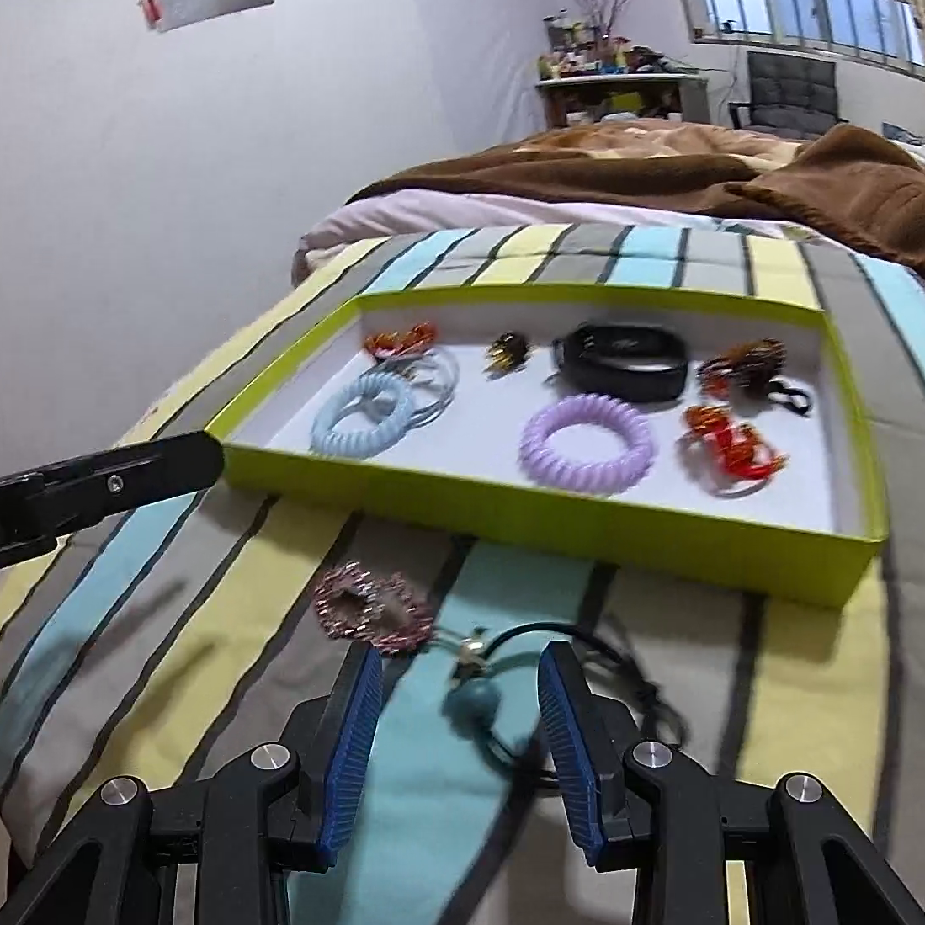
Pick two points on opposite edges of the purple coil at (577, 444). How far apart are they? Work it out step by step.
Physical size ≈ 5.4 cm
Endpoints: (519, 444), (655, 444)
Size in pixels = 655 - 519 = 136 px
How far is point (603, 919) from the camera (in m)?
0.09
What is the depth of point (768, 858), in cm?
5.8
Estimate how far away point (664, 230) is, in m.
0.36
